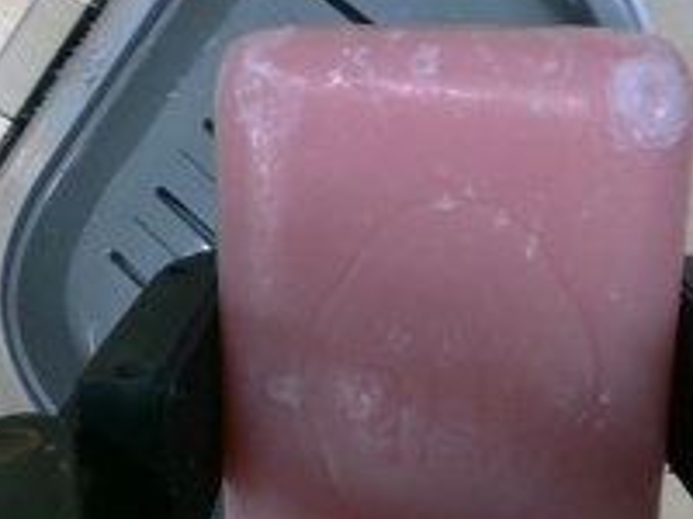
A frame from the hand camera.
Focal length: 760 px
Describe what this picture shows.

A pink bar with rounded corners and whitish marks is held between dark gripper fingers above a grey slotted tray.

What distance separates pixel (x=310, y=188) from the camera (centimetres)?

7.8 cm

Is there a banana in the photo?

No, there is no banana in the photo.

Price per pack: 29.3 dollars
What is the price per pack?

The price per pack is 29.3 dollars.

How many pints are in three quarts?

Six pints

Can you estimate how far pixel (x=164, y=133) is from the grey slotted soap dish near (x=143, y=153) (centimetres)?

0.6 cm

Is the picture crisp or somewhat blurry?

The picture is somewhat blurry, with soft detail.

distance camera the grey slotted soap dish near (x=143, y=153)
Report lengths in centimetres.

14.8 cm

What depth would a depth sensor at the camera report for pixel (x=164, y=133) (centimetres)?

14.7 cm

